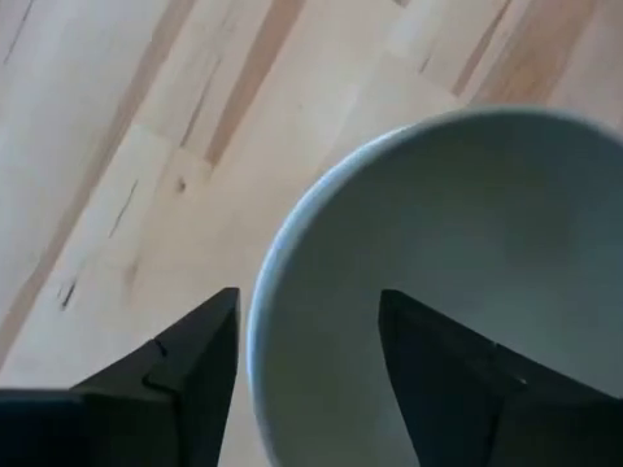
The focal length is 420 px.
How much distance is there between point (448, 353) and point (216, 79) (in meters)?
0.160

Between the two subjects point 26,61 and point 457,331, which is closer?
point 457,331

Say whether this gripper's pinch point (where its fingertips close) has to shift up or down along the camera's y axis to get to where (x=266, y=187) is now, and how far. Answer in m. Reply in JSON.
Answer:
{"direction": "up", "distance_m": 0.041}

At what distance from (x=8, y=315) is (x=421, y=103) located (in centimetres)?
21.5

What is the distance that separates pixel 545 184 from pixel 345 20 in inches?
4.52

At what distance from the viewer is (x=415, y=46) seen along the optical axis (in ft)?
0.677

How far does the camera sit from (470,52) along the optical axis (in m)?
0.213

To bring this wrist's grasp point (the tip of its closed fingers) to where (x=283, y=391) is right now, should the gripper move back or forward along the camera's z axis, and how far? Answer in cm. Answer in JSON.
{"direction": "forward", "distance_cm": 2.4}

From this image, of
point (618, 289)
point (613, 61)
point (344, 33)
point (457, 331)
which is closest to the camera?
point (457, 331)

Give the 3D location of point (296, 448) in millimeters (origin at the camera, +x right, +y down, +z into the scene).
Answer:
(-5, 69, 134)

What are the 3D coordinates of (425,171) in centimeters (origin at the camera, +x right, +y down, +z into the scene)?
(3.8, -2.1, 14.6)

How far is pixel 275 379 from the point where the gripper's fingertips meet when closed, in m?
0.036

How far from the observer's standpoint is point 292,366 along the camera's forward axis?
0.137 metres

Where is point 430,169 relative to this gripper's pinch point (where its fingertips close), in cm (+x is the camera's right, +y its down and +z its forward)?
(3.8, -4.2, 3.6)

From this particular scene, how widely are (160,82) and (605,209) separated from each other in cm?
18.3

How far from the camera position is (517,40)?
8.61 inches

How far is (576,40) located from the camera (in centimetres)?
22.6

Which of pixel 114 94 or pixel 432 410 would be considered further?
pixel 114 94

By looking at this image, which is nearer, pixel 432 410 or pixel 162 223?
pixel 432 410

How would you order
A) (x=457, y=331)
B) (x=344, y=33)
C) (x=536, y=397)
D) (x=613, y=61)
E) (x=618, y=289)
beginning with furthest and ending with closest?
(x=613, y=61)
(x=344, y=33)
(x=618, y=289)
(x=457, y=331)
(x=536, y=397)

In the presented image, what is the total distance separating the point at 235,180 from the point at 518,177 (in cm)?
11.4

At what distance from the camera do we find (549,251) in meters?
0.167

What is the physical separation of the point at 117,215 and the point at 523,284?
0.174 meters

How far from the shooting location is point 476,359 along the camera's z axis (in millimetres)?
70

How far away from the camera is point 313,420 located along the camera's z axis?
141 mm

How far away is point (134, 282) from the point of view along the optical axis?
0.611 feet

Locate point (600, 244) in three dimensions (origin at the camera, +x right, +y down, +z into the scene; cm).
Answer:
(10.6, 0.4, 16.2)
